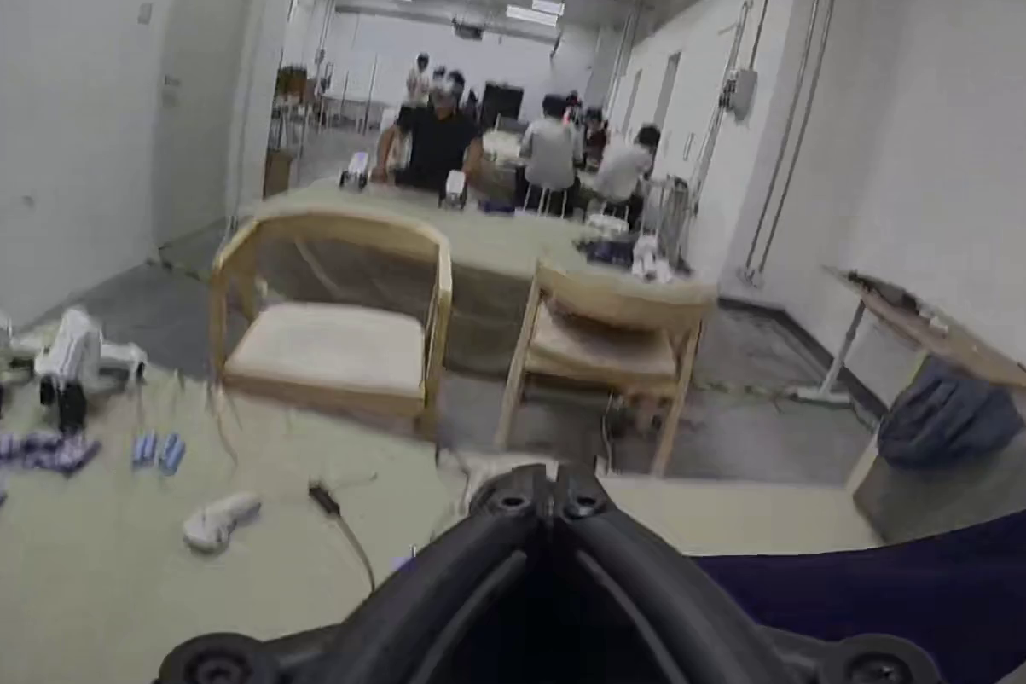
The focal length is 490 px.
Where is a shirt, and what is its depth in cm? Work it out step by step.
Pixel: (549, 145)
Edges: (546, 187), (548, 118)
Span in pixels = √((548 − 546)² + (187 − 118)²) = 69 px
Actual span ≈ 66.8 cm
Distance = focal length × actual span / span in pixels = 490 × 66.8 / 69 = 474.4 cm
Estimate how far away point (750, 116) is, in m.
3.47
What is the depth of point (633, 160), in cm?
433.1
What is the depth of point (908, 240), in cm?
235.3
